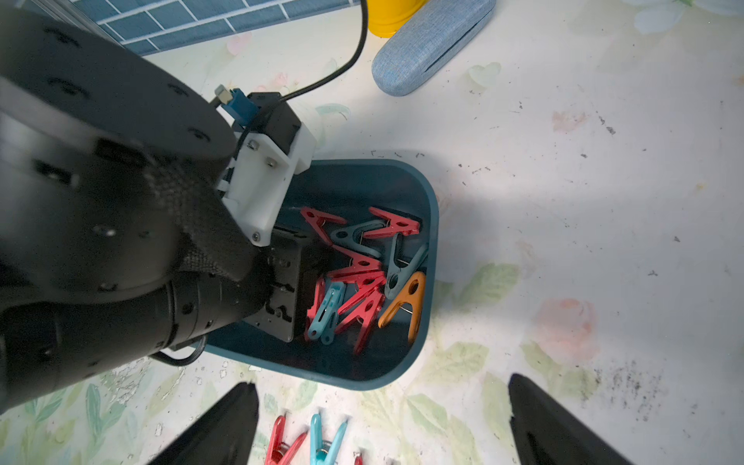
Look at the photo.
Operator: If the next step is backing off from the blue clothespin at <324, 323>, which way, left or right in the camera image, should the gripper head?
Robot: right
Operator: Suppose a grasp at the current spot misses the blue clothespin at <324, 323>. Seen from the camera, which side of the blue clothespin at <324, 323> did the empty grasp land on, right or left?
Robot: right
